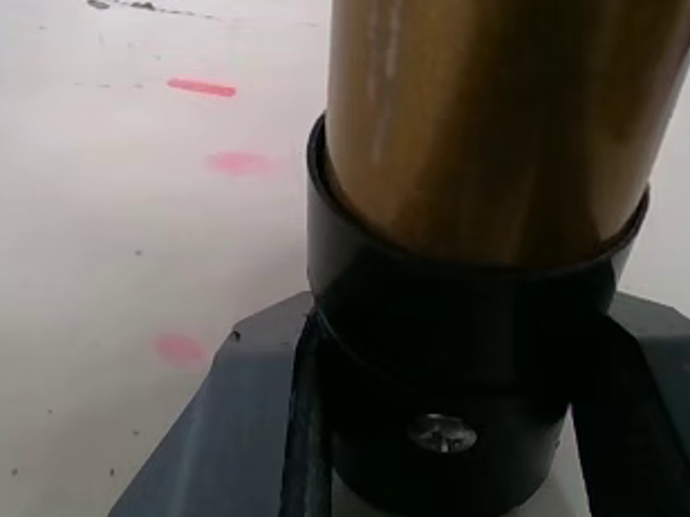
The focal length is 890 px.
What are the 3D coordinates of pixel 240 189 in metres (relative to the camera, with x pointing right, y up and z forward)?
(-0.015, 0.010, 0.131)

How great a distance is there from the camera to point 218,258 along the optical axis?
121mm

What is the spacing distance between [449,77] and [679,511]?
0.036 m

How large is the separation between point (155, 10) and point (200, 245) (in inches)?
2.47

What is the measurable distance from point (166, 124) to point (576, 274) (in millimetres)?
87

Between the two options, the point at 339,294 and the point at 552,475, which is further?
the point at 552,475

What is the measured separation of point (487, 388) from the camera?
79 millimetres

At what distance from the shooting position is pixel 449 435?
83 mm

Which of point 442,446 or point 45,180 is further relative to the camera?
point 45,180

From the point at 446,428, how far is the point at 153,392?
1.54 inches

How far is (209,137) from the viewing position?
140mm

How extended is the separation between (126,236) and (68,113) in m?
0.031

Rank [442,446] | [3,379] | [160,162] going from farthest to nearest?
[160,162]
[3,379]
[442,446]

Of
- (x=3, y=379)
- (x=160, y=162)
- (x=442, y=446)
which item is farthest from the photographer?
(x=160, y=162)

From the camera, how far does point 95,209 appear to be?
0.127 metres

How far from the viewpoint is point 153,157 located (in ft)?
0.444

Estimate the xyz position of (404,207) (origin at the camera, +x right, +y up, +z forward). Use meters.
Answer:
(0.005, 0.004, 0.070)

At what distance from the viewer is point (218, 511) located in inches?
2.47

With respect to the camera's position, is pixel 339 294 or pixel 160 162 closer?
pixel 339 294

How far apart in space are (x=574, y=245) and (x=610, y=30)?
19 millimetres

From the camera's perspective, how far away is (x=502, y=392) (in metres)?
0.080

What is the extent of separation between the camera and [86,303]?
114 mm

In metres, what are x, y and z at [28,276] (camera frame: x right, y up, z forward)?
(-0.041, -0.002, 0.117)
